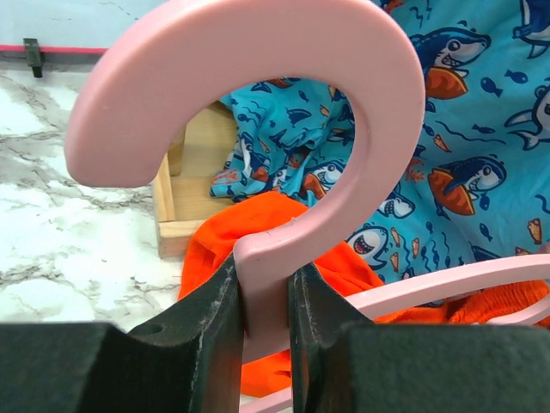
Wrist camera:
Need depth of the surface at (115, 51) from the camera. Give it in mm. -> 63 mm
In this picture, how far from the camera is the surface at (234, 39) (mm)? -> 64 mm
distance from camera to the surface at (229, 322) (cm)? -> 8.3 cm
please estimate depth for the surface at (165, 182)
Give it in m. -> 0.369 m
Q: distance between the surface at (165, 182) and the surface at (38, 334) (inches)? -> 13.7 in
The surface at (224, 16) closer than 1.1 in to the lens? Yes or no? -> no
